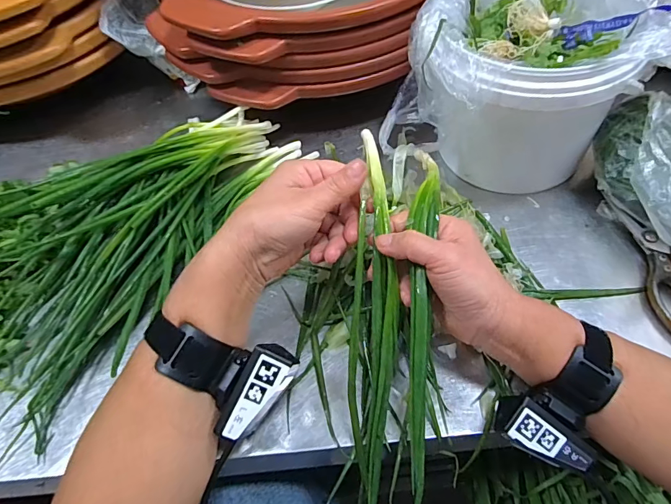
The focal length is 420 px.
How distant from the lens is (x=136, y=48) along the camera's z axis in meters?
0.58

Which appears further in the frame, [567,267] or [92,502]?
[567,267]

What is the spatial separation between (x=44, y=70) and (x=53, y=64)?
0.039ft

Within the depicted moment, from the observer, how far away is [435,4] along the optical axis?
0.40 m

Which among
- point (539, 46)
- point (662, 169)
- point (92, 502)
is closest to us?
point (92, 502)

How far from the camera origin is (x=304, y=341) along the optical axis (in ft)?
1.28

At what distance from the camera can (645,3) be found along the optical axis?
0.36 m

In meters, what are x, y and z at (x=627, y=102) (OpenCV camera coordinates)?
(0.289, -0.148, 0.392)

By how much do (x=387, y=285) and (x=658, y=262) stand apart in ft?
0.92

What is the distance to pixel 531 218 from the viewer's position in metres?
0.44

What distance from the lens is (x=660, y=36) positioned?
0.32 m

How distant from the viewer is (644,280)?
384 millimetres

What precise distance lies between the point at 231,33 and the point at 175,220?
20.2cm

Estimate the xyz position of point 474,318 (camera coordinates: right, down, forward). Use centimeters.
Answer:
(10.1, 4.8, 29.6)

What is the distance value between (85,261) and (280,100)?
0.27 metres

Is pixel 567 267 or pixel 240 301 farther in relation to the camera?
pixel 567 267

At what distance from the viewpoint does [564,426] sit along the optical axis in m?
0.29

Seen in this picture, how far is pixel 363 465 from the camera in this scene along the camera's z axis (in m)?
0.33

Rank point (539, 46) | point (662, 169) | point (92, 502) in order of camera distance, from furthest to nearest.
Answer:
point (539, 46) > point (662, 169) > point (92, 502)

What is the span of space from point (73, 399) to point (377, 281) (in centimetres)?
27.6

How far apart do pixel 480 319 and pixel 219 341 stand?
18.6cm

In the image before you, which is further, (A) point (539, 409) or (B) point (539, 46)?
(B) point (539, 46)

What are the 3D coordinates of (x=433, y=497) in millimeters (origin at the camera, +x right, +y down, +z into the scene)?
(236, 580, 980)
